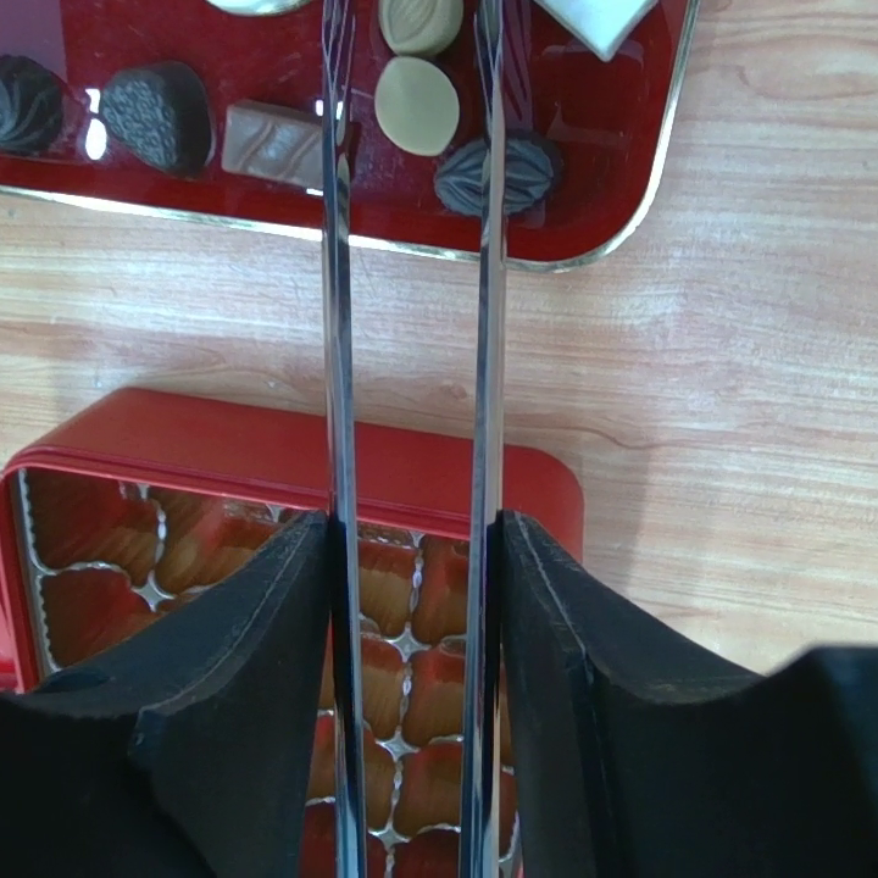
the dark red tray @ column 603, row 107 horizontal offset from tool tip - 53mm to the right
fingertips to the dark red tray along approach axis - 126mm
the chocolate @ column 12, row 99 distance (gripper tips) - 189mm
